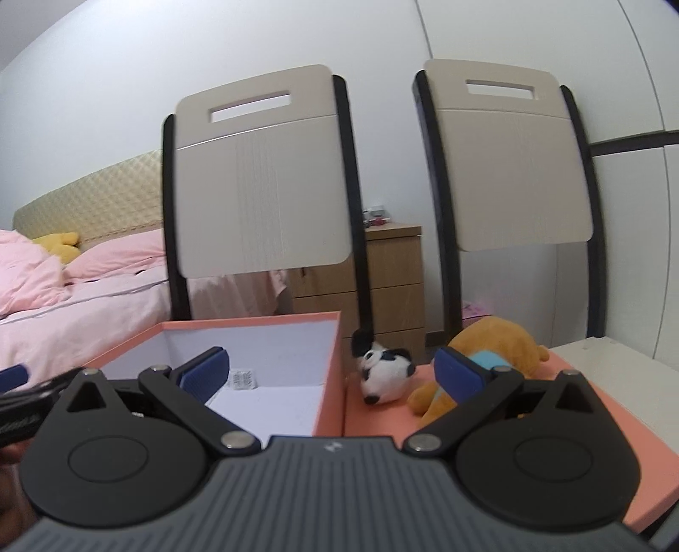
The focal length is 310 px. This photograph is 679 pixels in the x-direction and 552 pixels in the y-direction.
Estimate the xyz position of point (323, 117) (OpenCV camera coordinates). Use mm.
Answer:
(-12, -238, 446)

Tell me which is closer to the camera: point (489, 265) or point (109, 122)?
point (489, 265)

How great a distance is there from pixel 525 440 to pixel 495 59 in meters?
1.605

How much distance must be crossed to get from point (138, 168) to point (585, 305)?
161.9 centimetres

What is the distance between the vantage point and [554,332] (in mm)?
629

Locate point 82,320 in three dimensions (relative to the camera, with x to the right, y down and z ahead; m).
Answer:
(-0.340, 0.064, 0.335)

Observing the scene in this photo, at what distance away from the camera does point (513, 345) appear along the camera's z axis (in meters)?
0.279

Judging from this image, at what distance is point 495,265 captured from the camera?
0.959m

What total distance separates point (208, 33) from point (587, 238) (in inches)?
66.99

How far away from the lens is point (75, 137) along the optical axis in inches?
48.35

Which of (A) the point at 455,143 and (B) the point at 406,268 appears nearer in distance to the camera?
(A) the point at 455,143

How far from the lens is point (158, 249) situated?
846 millimetres

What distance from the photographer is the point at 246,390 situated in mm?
451

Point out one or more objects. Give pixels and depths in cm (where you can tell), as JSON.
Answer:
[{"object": "white bench", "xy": [628, 370]}, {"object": "orange plush toy", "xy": [497, 340], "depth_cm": 28.7}, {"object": "small panda plush", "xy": [384, 372], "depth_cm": 31.2}, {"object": "wooden drawer cabinet", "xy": [382, 280], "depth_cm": 89.9}, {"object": "flat pink lid", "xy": [622, 424]}]

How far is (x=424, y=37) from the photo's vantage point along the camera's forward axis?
1.120 metres

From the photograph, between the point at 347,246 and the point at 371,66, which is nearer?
the point at 347,246

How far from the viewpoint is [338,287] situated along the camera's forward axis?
0.899 metres
